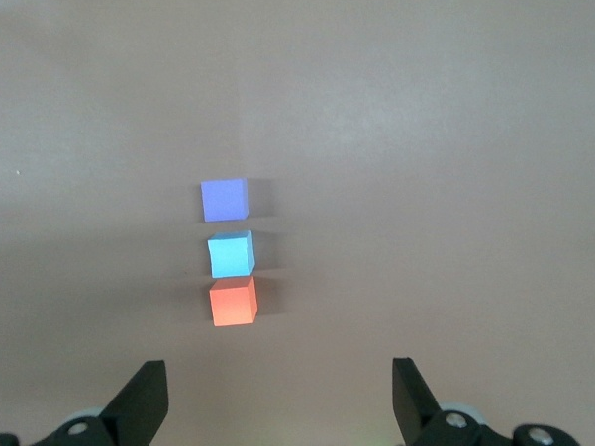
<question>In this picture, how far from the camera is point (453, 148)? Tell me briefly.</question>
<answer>Approximately 60.9cm.</answer>
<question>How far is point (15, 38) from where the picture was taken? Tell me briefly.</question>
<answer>Estimated at 59.7cm.</answer>
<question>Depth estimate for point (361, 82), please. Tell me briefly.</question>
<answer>Estimated at 59.5cm.</answer>
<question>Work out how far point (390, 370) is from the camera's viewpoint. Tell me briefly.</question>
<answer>It's roughly 67.5cm from the lens.</answer>
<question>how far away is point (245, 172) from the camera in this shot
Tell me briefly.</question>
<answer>62.4cm, roughly.</answer>
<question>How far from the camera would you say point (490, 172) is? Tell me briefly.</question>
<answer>Estimated at 61.3cm.</answer>
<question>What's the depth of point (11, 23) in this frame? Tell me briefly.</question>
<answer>Somewhere near 59.4cm.</answer>
